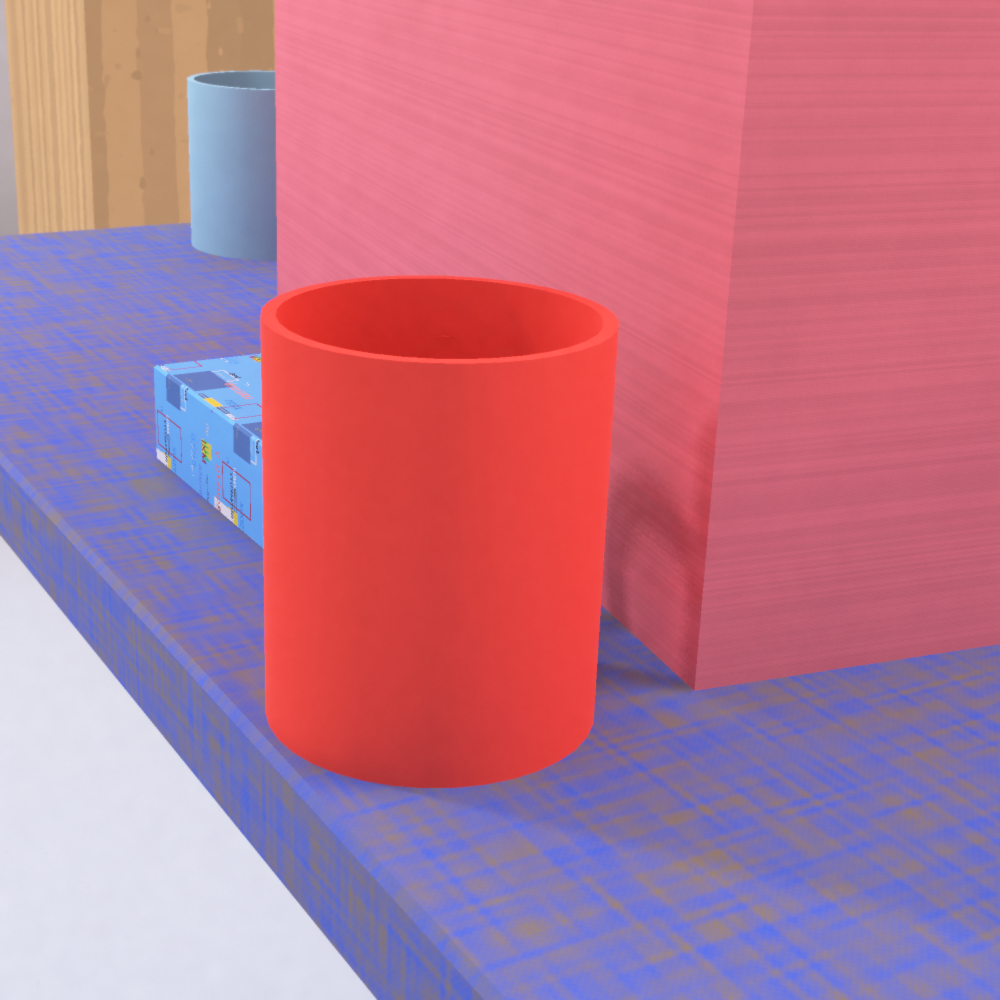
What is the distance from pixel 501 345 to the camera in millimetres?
377

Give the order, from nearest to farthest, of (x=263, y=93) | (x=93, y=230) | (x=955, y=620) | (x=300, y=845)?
(x=300, y=845)
(x=955, y=620)
(x=263, y=93)
(x=93, y=230)

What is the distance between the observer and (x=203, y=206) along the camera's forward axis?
31.54 inches

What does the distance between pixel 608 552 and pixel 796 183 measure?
0.370ft

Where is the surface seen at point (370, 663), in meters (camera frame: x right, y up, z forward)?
(-0.026, -0.032, 0.332)

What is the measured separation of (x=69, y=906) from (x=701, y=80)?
1284 millimetres

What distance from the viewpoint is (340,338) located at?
1.213ft

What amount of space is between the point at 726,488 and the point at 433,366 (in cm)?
9.0

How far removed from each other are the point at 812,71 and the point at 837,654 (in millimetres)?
137

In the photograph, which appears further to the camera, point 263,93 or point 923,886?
point 263,93

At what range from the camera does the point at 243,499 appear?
1.515ft

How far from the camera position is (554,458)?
0.324 metres

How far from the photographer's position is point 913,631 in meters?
0.404

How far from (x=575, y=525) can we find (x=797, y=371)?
0.222ft

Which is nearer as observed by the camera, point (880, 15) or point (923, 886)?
point (923, 886)

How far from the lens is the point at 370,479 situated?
1.045ft

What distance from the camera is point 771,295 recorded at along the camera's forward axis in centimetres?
35.7

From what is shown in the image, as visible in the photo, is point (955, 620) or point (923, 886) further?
point (955, 620)

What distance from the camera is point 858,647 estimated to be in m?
0.399

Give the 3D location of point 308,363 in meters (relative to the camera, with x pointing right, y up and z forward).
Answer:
(-0.036, 0.026, 0.318)

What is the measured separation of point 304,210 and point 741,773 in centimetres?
37.7

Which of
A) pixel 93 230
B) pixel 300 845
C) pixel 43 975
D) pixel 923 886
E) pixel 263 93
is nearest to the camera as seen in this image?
pixel 923 886

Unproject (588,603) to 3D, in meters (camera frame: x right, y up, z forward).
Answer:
(0.018, -0.021, 0.347)
